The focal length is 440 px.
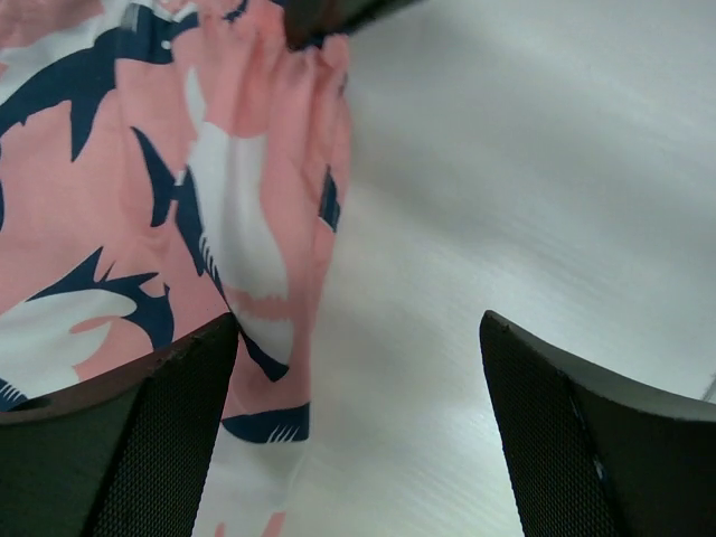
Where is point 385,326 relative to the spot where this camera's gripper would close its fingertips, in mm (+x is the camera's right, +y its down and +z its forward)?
(12, 10, 66)

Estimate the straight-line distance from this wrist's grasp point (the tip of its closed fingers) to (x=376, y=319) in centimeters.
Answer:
6.7

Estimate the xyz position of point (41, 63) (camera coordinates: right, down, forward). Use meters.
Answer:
(-0.155, -0.099, 0.199)

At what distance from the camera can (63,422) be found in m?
0.061

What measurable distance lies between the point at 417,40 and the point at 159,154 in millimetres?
141

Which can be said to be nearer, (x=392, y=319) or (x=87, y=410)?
(x=87, y=410)

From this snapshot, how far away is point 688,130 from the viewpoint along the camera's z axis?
0.210 m

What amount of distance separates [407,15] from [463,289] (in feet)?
0.478

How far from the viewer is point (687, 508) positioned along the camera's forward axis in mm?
57

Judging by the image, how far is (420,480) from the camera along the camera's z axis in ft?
0.690

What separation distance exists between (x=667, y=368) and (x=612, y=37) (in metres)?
0.168

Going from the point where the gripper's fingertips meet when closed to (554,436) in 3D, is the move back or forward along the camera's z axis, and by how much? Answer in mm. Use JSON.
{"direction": "back", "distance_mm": 58}

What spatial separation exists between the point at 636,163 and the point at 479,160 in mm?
77

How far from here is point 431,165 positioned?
0.217m

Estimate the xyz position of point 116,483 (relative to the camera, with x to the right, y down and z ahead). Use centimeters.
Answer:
(-4.4, 3.8, 7.4)

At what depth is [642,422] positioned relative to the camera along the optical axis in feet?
0.205

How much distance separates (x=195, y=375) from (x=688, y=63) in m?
0.264

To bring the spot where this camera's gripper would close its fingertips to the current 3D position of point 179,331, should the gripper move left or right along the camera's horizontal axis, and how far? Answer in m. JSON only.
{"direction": "left", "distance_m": 0.080}

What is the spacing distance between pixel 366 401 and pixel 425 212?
10.0cm

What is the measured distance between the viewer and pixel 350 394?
21.5 cm

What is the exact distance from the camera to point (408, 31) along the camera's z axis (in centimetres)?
22.1

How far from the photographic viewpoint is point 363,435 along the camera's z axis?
21.3 centimetres

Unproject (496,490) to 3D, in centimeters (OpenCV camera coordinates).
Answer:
(6.4, 10.8, 20.8)
